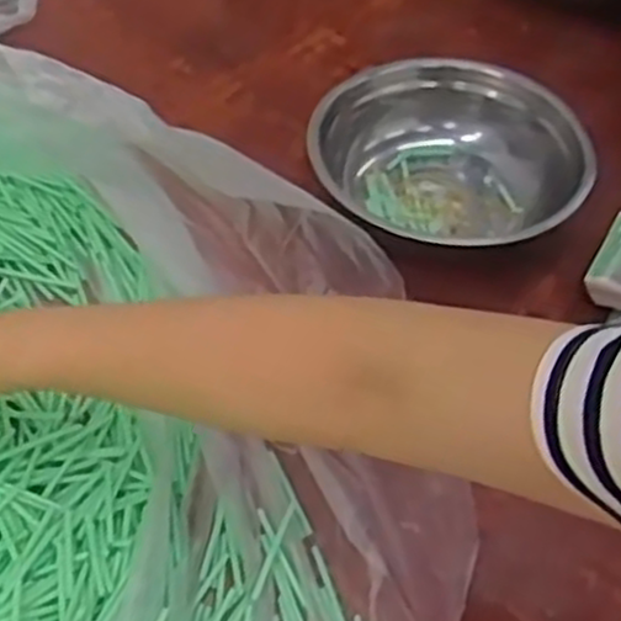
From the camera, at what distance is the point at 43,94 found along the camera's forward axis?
0.472 metres

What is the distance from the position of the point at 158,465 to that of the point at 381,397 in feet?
0.554

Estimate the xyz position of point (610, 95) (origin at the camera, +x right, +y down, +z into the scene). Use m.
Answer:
(0.268, -0.193, 0.838)

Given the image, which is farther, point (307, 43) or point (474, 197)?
point (307, 43)

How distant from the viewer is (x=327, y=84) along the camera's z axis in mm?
852

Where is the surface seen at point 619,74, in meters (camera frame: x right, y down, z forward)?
(0.289, -0.222, 0.878)

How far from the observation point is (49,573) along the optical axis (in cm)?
47.2

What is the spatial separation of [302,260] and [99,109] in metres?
0.162

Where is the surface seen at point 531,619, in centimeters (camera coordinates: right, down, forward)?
(12.3, 17.2, 51.7)

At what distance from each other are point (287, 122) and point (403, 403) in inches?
16.85

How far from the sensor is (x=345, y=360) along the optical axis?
453mm

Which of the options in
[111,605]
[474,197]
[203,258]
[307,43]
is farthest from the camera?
[307,43]

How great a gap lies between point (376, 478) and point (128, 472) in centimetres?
14.8

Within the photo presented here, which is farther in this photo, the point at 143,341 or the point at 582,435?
the point at 143,341

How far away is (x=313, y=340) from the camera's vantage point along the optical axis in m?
0.457

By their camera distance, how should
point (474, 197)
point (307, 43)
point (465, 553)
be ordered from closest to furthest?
1. point (465, 553)
2. point (474, 197)
3. point (307, 43)

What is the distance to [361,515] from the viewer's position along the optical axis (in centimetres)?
52.2

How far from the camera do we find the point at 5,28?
845mm

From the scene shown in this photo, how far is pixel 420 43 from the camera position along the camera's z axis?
0.917 m

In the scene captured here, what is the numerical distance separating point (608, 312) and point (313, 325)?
0.287 metres

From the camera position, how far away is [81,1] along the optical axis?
0.907 metres

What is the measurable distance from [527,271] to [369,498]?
247 mm

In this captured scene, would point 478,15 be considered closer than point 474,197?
No
